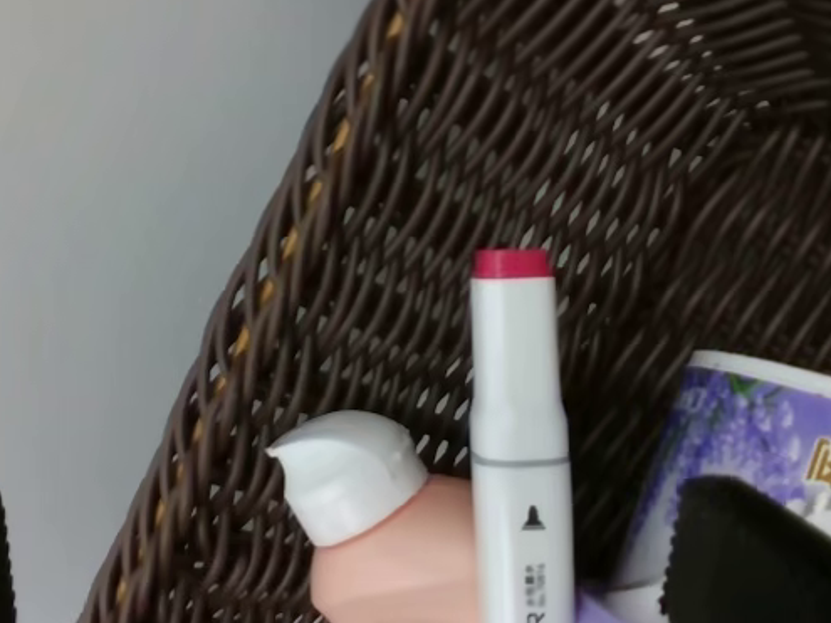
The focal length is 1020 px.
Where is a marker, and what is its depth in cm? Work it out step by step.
Pixel: (521, 449)
Edge pixels: (472, 461), (568, 455)
Apparent size = sqrt((568 - 472)^2 + (461 - 455)^2) = 96 px
Real size: about 1.8 cm
Distance = focal length * real size / apparent size = 1020 * 1.8 / 96 = 19.1 cm
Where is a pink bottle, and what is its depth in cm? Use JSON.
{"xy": [388, 566], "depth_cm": 21.9}
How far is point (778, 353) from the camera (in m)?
0.259
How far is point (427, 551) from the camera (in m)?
0.217
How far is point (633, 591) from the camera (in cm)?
18.7
